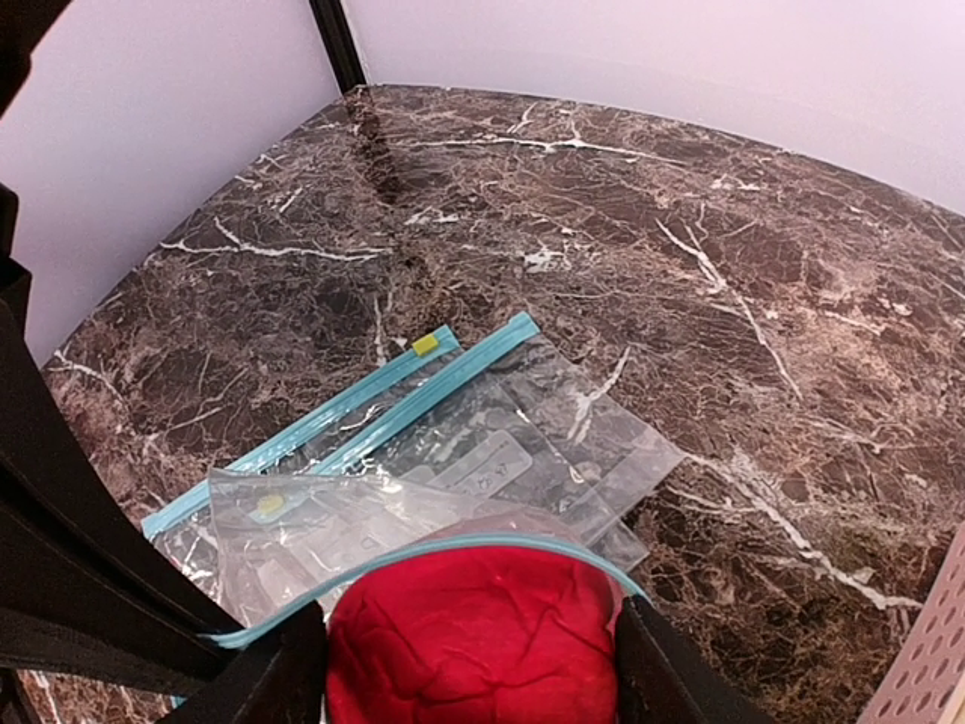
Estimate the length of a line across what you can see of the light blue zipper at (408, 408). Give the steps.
Physical size ≈ 15.6 cm
Edges: (316, 475), (532, 320)
Size in the image = √((532 - 316)² + (475 - 320)²) = 266 px
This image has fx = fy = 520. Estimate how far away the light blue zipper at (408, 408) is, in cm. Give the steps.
Depth = focal length · physical size / size in the image = 520 · 15.6 / 266 = 30.5 cm
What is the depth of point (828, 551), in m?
0.198
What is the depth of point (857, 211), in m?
0.329
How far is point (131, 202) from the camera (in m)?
0.472
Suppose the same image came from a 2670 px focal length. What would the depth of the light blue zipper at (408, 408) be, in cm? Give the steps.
Depth = focal length · physical size / size in the image = 2670 · 15.6 / 266 = 156.6 cm
